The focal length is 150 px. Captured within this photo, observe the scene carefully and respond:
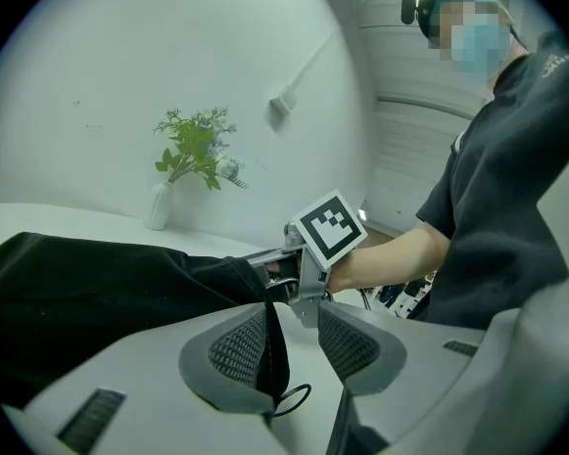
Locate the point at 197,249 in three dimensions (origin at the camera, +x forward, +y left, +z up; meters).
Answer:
(0.359, 0.230, -0.055)

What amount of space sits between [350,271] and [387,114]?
2.131 metres

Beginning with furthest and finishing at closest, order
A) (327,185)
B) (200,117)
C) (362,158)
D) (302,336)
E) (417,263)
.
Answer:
(362,158) → (327,185) → (200,117) → (302,336) → (417,263)

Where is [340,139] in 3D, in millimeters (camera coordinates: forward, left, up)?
(972, -409, 665)

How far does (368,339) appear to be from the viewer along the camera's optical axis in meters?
0.057

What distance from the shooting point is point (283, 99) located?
0.466 m

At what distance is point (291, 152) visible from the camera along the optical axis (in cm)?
67.2

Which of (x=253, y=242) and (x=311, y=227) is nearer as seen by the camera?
(x=311, y=227)

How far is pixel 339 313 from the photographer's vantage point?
0.281 ft

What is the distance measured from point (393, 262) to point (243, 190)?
0.534 meters

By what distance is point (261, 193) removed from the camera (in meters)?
0.637

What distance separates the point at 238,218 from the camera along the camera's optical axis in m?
0.593

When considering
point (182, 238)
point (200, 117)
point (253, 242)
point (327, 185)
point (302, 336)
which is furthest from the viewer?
point (327, 185)

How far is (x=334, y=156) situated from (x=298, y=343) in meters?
1.127

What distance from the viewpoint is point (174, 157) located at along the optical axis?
303 mm

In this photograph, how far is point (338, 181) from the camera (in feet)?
3.947

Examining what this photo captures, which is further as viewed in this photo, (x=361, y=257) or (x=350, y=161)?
(x=350, y=161)

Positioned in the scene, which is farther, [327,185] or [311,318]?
[327,185]

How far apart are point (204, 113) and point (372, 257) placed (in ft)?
1.352

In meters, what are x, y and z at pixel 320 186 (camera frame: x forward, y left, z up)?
(0.996, -0.251, 0.290)

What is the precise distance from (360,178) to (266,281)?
76.25 inches

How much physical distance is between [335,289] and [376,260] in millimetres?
72

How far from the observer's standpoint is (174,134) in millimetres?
238
